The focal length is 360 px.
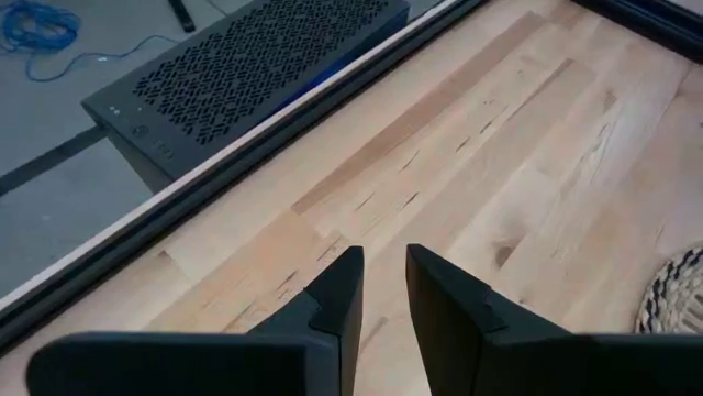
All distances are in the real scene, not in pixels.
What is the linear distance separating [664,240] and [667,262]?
2.4 centimetres

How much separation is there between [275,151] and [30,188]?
4.005ft

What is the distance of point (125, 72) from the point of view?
138.7cm

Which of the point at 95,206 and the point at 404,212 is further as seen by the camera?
the point at 95,206

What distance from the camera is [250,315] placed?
281 mm

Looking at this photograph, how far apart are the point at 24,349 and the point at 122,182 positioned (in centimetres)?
104.7

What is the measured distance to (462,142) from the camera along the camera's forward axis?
1.252 ft

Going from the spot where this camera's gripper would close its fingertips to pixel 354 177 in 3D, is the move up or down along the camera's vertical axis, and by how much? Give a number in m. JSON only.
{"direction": "up", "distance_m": 0.043}

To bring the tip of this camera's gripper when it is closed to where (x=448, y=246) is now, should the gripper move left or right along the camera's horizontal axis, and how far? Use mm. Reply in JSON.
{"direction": "right", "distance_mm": 75}

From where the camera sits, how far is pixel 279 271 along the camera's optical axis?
0.299 metres

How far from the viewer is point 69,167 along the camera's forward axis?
1.167m

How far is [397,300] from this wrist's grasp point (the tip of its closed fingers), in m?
0.196

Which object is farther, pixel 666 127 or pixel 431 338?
pixel 666 127

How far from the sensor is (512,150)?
0.381 m

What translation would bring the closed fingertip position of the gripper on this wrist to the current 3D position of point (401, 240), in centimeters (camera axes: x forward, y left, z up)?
(21.2, -3.2, -1.5)

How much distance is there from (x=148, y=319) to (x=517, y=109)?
1.393 ft

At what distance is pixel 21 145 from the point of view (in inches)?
47.02

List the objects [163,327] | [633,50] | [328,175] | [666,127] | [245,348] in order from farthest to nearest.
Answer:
[633,50]
[666,127]
[328,175]
[163,327]
[245,348]

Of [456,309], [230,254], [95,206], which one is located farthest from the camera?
[95,206]

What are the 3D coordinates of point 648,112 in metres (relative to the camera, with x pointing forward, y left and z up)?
(0.425, -0.354, 0.107)

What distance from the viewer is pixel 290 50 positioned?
0.655 metres

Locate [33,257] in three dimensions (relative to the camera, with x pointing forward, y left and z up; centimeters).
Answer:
(101.3, 92.3, -16.1)

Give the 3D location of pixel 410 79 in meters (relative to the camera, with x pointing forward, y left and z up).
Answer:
(0.422, -0.066, 0.145)

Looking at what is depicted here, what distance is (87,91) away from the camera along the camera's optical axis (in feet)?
4.353

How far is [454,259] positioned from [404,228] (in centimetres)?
5.1

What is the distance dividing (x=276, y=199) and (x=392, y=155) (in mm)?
126

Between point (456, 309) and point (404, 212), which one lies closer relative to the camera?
point (456, 309)
